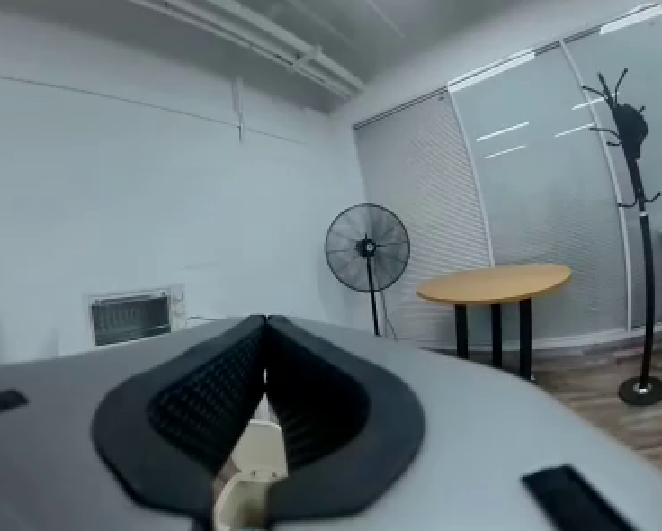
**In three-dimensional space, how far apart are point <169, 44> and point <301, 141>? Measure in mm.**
Approximately 1480 mm

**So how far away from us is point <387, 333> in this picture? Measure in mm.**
Approximately 2902 mm

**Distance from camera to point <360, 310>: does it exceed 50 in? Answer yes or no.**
Yes

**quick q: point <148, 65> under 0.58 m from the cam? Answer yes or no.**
No

